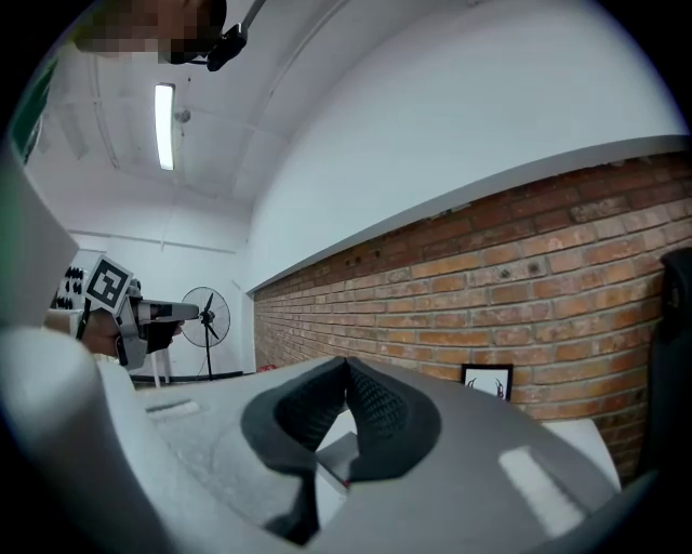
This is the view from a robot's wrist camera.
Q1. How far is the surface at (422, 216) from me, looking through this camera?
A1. ~20.0 inches.

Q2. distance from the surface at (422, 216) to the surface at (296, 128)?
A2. ~81.1 inches.

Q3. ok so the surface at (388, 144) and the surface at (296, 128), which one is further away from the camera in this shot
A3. The surface at (296, 128).

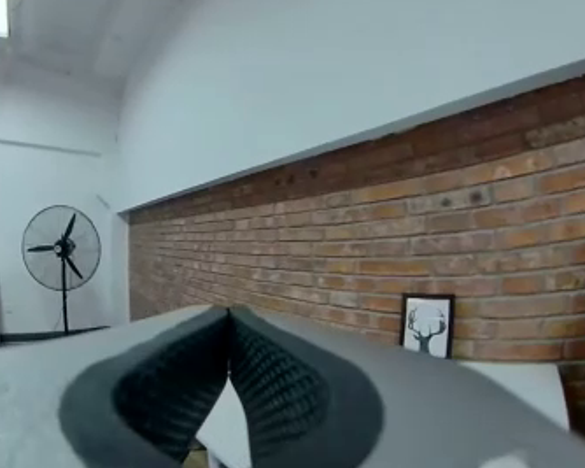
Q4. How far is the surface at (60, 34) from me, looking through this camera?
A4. ~59.3 inches.

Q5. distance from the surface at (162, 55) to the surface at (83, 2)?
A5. ~37.4 inches.

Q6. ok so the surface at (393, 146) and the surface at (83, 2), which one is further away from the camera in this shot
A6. The surface at (83, 2).

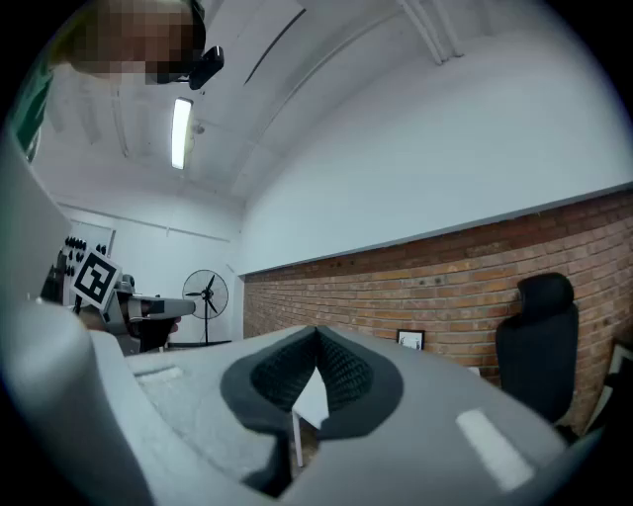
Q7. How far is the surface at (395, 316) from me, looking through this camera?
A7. ~31.3 inches.

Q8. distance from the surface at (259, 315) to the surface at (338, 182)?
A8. ~82.1 inches.

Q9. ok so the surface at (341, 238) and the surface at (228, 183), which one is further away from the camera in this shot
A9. The surface at (228, 183).

